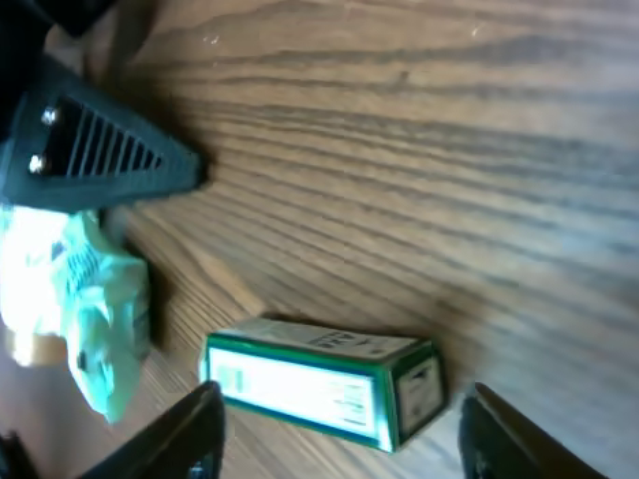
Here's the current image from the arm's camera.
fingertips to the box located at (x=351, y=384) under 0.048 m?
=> Yes.
